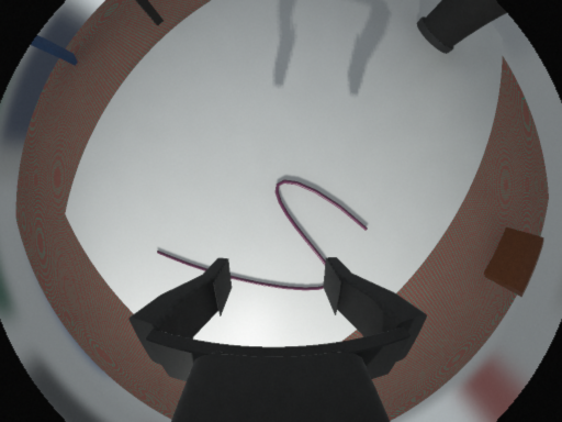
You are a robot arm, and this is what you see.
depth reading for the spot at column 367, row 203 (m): 0.209
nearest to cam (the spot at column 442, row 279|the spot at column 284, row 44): spot at column 284, row 44
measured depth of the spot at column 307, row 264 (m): 0.219
